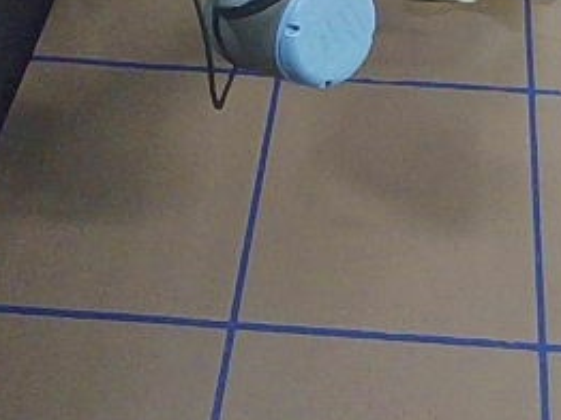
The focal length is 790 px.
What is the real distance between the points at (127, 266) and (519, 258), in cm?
52.9
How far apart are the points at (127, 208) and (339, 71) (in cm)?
49.5
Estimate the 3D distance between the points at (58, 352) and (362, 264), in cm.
40.0
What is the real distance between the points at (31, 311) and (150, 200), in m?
0.207
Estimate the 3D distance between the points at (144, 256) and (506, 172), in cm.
52.0
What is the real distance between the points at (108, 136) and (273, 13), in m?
0.561
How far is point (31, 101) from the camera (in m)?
1.217
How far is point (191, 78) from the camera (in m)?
1.239
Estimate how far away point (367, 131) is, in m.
1.187
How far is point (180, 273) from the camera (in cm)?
106.2
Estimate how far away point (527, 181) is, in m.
1.141
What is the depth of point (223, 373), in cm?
98.5
